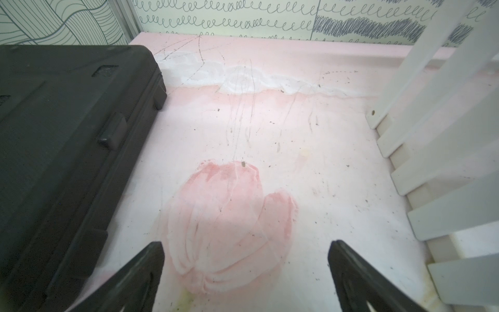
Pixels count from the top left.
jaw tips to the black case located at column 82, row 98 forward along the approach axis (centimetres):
8.7
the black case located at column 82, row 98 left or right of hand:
left
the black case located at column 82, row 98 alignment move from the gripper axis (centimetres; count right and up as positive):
[-13.7, 6.0]
